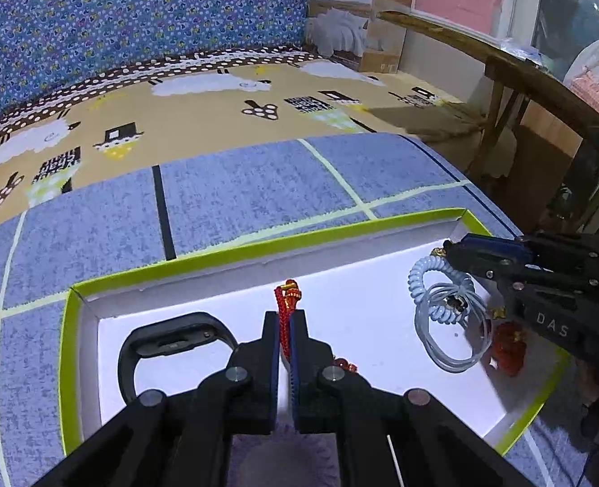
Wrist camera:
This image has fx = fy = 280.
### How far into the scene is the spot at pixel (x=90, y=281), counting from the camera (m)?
0.112 m.

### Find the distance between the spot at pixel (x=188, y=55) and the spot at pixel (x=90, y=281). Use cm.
121.3 cm.

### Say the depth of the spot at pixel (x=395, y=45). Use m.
0.990 m.

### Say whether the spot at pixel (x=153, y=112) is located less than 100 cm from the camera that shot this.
Yes.

